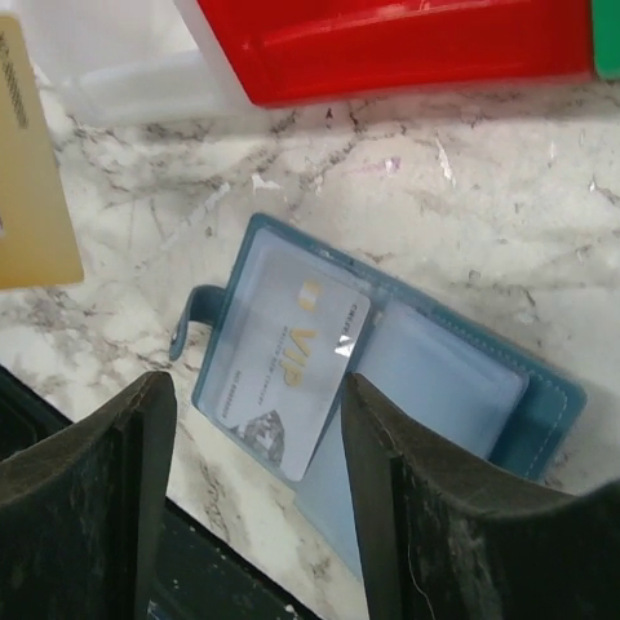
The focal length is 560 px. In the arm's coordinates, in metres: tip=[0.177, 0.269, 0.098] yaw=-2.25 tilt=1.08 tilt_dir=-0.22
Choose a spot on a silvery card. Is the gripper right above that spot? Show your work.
Silvery card: at (292, 375)
Spot straight below the gripper: (387, 369)
Offset right in the image ≈ -0.047 m
Offset up in the image ≈ -0.004 m
Image right, in the arm's axes = (cos(yaw), sin(yaw)) = (cos(-2.25), sin(-2.25)) = (-0.628, -0.778)
Image up, in the arm's axes = (-sin(yaw), cos(yaw)) = (0.778, -0.628)
Move = offset right × image right + offset up × image up = -0.047 × (-0.628, -0.778) + (-0.004) × (0.778, -0.628) = (0.026, 0.039) m
Goal = tip + move = (0.177, 0.269) + (0.026, 0.039) = (0.203, 0.308) m
Length of the move = √(0.026² + 0.039²) = 0.047 m
Lined up (within 0.02 m)? 0.047 ≥ 0.02, so no
